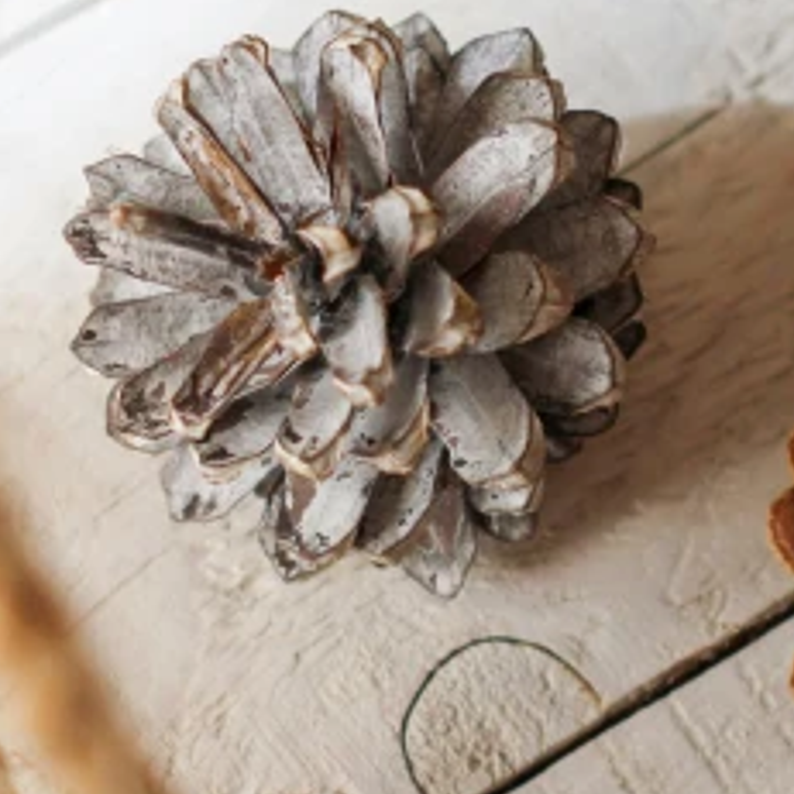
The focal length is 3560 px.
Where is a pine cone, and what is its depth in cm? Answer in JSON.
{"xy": [362, 293], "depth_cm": 31.6}
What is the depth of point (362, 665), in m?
0.344
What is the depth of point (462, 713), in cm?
34.2
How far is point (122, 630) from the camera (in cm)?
34.7
